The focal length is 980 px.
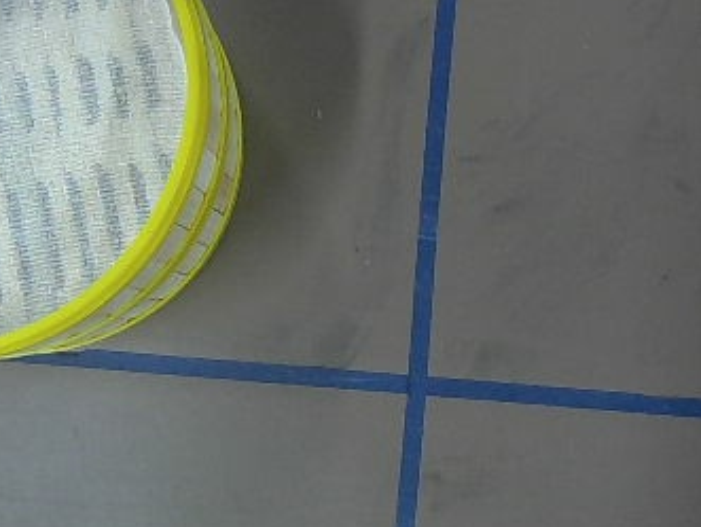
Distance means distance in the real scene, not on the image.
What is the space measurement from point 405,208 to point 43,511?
0.797ft

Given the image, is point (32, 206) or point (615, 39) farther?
point (615, 39)

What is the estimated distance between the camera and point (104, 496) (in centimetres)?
50.3

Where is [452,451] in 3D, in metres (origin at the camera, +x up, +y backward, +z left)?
(-0.097, -0.502, -0.052)

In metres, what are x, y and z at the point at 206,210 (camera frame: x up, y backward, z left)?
(0.024, -0.445, 0.065)

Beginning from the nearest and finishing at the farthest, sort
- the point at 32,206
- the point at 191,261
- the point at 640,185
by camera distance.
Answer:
the point at 32,206, the point at 191,261, the point at 640,185

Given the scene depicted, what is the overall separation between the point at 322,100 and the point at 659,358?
21.9 cm

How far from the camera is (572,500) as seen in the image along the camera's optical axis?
50.1 cm

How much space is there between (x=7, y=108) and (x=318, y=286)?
0.174 metres

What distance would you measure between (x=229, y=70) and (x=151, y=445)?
0.195m

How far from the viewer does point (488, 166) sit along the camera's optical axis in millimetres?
508

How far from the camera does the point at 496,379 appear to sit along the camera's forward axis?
19.82 inches

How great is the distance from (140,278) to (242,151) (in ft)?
0.399

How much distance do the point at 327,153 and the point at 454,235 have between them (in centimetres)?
7.9

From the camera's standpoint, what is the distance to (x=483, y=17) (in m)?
0.512

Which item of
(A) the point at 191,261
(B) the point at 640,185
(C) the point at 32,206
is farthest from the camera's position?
(B) the point at 640,185

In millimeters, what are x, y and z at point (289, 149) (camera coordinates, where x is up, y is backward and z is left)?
(60, -509, 32)

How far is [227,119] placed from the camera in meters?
0.447

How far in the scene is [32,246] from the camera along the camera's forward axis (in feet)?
1.395

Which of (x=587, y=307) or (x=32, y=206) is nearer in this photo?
(x=32, y=206)

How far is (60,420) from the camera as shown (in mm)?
504

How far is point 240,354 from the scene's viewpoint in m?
0.505

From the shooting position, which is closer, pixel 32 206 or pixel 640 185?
pixel 32 206
